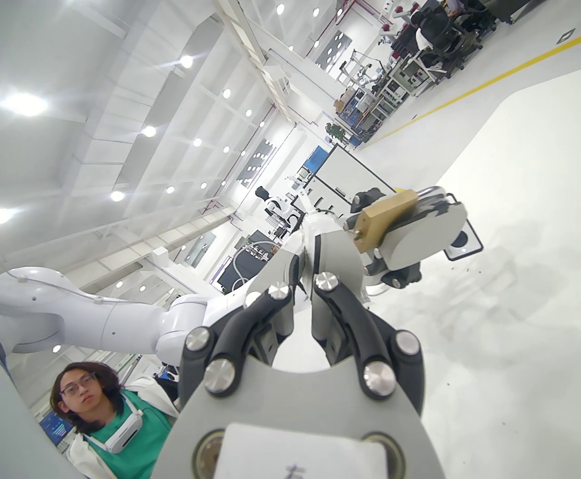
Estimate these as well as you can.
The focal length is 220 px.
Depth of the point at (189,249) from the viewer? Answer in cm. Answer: 565.3 centimeters
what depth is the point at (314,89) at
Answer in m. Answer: 4.334 meters
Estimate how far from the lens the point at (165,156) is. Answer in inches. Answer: 154.0 inches
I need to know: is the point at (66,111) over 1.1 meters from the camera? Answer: yes
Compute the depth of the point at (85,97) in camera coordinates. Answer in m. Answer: 2.276 meters
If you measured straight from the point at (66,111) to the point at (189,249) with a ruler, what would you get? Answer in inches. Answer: 155.1 inches
